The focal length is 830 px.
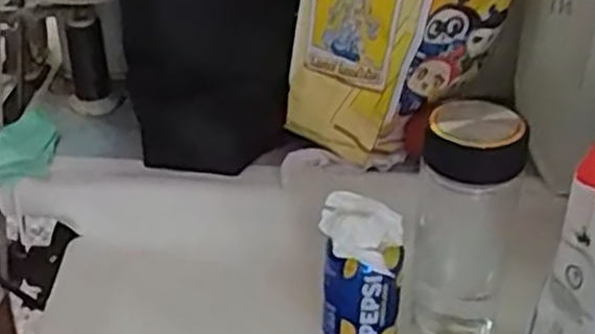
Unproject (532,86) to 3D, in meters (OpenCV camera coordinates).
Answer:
(0.247, -0.085, 0.888)

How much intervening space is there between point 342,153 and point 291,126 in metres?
0.064

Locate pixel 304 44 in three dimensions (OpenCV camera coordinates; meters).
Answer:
(0.007, -0.126, 0.844)

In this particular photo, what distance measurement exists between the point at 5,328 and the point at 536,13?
37.17 inches

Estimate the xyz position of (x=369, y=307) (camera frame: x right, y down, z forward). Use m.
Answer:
(0.059, 0.116, 0.696)

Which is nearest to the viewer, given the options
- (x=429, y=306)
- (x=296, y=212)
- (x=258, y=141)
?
(x=429, y=306)

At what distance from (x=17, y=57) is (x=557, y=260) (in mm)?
701

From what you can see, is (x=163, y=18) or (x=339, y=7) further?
(x=163, y=18)

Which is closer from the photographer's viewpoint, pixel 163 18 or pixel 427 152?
pixel 427 152

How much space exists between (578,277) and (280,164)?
354 mm

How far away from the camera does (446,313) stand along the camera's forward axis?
74.5 cm

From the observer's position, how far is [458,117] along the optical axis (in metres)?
0.638

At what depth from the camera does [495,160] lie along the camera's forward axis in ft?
2.056

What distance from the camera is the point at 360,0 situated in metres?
0.782

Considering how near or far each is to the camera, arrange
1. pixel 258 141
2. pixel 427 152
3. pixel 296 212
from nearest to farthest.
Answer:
pixel 427 152, pixel 296 212, pixel 258 141

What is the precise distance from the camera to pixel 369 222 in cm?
66.1

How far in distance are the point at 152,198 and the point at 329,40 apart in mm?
242

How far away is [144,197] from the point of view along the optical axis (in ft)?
2.766

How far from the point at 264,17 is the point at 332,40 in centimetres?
8.9

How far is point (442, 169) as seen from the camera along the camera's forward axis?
62.7 centimetres

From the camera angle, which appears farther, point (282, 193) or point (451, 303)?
point (282, 193)

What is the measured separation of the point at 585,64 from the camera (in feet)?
2.680

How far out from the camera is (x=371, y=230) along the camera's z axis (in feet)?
2.165
